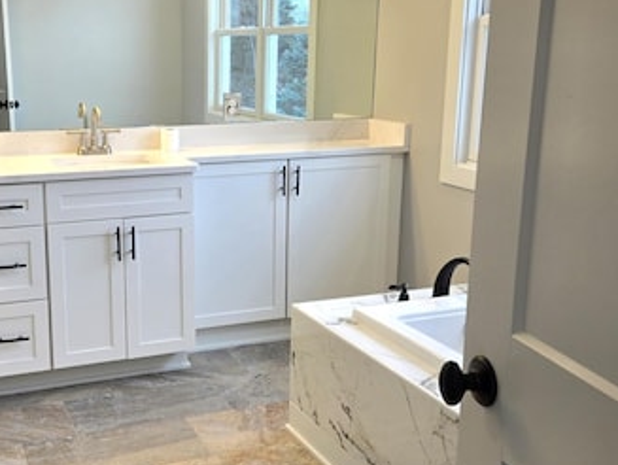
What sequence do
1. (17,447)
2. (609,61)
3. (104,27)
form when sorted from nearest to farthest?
(609,61)
(17,447)
(104,27)

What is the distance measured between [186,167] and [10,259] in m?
0.80

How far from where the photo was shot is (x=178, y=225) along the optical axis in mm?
3167

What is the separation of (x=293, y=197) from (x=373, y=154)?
456 mm

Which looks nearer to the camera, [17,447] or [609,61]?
[609,61]

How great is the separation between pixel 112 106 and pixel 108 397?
4.39 feet

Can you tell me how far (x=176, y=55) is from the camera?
144 inches

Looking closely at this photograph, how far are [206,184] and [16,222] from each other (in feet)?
2.97

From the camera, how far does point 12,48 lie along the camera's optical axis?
3248 millimetres

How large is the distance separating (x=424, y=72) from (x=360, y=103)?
1.46 ft

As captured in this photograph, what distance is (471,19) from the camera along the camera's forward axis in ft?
11.0

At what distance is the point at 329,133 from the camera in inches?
157

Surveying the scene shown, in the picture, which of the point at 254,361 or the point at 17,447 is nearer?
the point at 17,447

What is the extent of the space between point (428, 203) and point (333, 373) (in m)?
1.38

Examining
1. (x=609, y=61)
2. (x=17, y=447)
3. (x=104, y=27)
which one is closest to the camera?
(x=609, y=61)

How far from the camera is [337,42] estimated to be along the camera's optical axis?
3.90 metres

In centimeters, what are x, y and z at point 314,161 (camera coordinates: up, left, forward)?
(33, -2, 363)

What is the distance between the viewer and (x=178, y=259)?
3197mm

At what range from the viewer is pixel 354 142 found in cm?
397

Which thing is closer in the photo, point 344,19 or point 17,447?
point 17,447

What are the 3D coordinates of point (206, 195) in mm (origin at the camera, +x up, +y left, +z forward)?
(166, 459, 3426)

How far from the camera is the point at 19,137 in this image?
3276 mm

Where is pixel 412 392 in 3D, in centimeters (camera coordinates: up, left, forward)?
(-44, -28, 221)
